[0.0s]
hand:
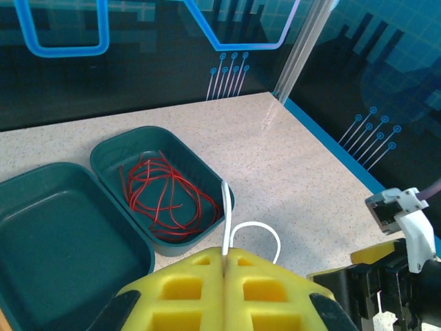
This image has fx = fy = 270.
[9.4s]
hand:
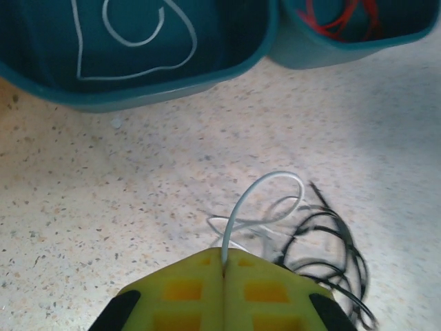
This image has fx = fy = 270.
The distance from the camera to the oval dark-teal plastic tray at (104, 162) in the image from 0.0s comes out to 485 mm.
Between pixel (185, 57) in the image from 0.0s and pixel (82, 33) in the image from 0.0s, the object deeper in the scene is pixel (185, 57) in the image from 0.0s.
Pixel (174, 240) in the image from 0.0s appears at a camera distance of 445 mm.
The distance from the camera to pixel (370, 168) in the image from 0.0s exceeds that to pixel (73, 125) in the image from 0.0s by 154 mm.
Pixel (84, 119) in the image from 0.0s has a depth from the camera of 589 mm.
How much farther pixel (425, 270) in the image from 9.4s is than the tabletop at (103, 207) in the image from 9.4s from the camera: 93 mm.
